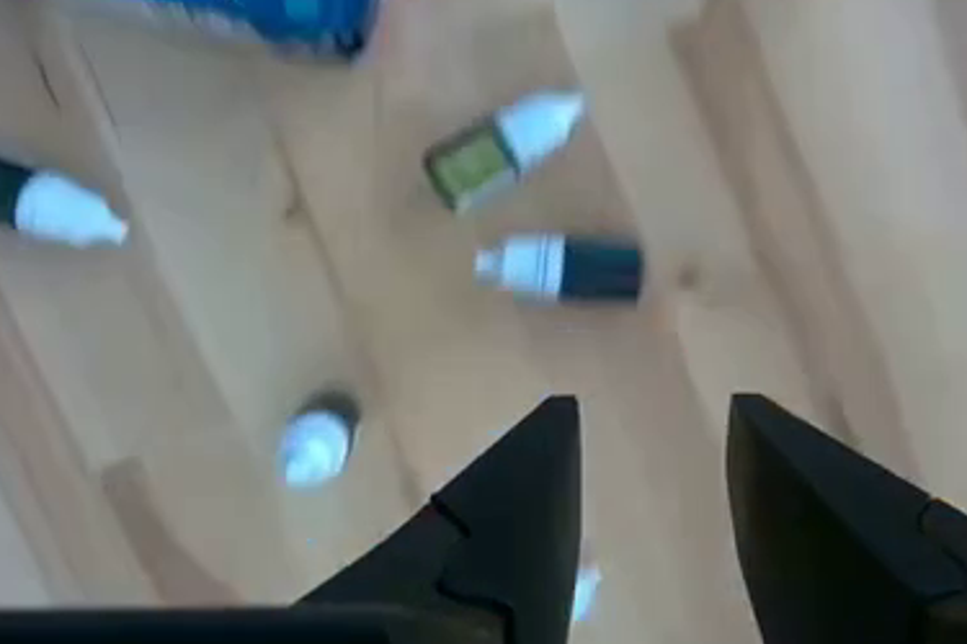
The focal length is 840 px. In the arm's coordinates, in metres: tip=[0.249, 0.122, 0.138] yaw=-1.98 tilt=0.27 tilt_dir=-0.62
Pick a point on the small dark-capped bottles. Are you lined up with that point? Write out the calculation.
Small dark-capped bottles: pixel (563, 269)
Spot straight below the gripper: (594, 309)
Error right in the picture ≈ -0.010 m
Error up in the picture ≈ 0.014 m
Picture right, in the arm's axes = (cos(yaw), sin(yaw)) = (cos(-1.98), sin(-1.98)) = (-0.398, -0.917)
Picture up, in the arm's axes = (-sin(yaw), cos(yaw)) = (0.917, -0.398)
Move = error right × picture right + error up × picture up = -0.010 × (-0.398, -0.917) + 0.014 × (0.917, -0.398) = (0.017, 0.004) m
Goal = tip + move = (0.249, 0.122) + (0.017, 0.004) = (0.266, 0.126) m
Distance to move = √(0.017² + 0.004²) = 0.017 m
Lined up (within 0.02 m)? 0.017 < 0.02, so yes
